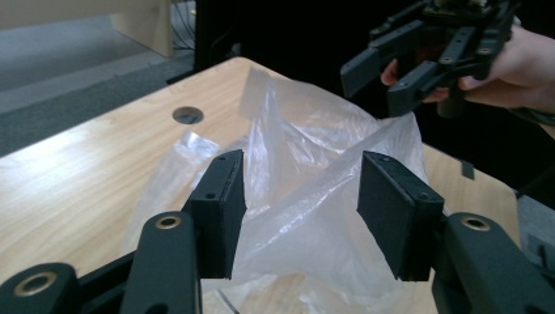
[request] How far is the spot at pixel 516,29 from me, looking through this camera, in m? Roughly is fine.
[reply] About 0.22 metres.
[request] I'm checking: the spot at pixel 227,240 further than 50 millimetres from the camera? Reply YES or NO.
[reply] YES.
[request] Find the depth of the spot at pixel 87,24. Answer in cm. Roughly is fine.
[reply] About 204 centimetres.
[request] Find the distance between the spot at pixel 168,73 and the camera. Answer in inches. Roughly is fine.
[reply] About 70 inches.
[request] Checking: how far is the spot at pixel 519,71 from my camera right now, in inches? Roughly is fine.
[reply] About 9 inches.
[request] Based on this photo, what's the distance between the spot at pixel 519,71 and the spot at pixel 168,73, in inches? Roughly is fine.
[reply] About 73 inches.
